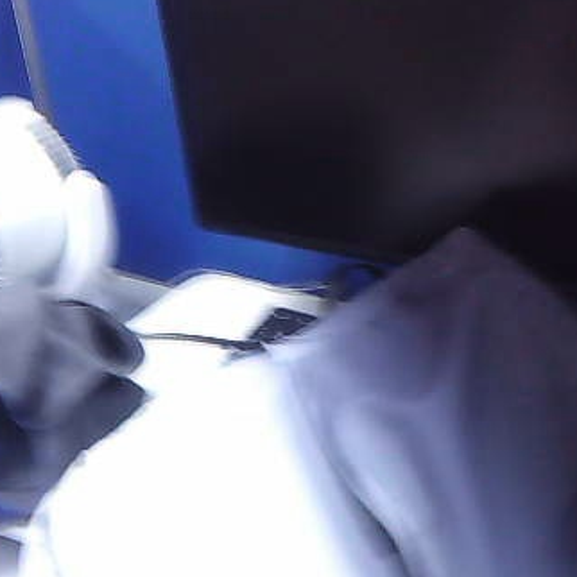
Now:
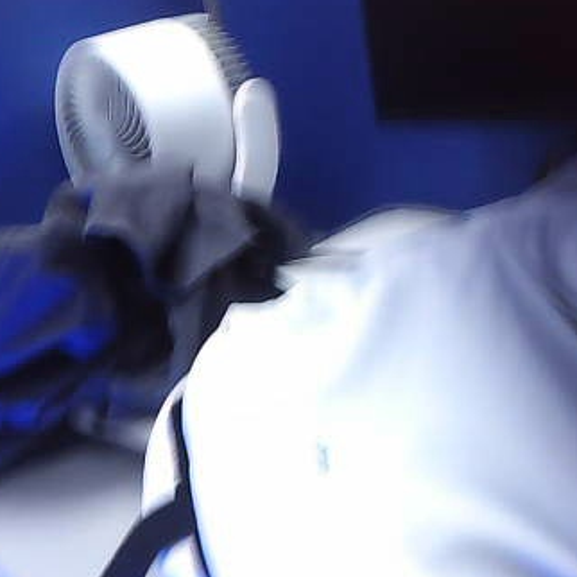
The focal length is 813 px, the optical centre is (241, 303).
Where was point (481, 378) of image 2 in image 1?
[284, 521]
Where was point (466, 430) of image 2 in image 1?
[275, 567]
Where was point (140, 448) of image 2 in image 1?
[14, 539]
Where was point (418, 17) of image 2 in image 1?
[228, 152]
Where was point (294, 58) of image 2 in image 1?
[117, 128]
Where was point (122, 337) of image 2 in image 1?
out of view
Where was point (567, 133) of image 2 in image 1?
[345, 258]
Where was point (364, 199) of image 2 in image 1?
[185, 252]
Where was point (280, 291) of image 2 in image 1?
[127, 401]
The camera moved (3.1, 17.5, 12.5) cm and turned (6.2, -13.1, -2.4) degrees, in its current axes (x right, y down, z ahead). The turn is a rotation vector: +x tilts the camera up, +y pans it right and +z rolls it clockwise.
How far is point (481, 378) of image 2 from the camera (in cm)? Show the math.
Same point in image 1: (284, 521)
Lens distortion: small
Corrected for the turn = (284, 521) rotated by (-6.2, 13.1, 2.4) degrees = (469, 635)
Parallax in y = 635 - 378 = 257 px
Pixels from centre = 635 - 303 = 332 px
Depth = (focal length * move down - pixels from centre * move ahead) / parallax = (813 * 17.5 - 332 * 12.5) / 257 = (14227.5 - 4150) / 257 = 10077.5 / 257 = 39.2 cm
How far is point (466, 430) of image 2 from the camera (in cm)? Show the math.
Same point in image 1: (275, 567)
Lens distortion: small
Corrected for the turn = (275, 567) rotated by (-6.2, 13.1, 2.4) degrees = (458, 686)
Parallax in y = 686 - 430 = 256 px
Pixels from centre = 686 - 303 = 383 px
Depth = (focal length * move down - pixels from centre * move ahead) / parallax = (813 * 17.5 - 383 * 12.5) / 256 = (14227.5 - 4787.5) / 256 = 9440 / 256 = 36.9 cm
